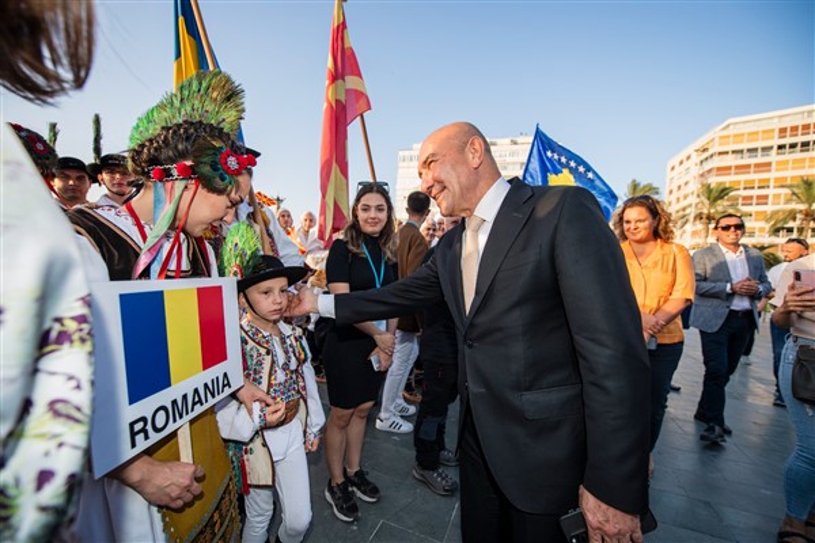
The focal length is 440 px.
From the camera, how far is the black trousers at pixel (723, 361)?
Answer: 2.82 m
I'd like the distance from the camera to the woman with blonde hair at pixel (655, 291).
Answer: 2.25 m
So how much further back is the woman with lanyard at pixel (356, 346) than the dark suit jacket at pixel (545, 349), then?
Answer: 0.77 m
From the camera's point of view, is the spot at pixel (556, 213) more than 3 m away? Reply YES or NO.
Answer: NO
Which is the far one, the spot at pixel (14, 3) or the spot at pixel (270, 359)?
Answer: The spot at pixel (270, 359)
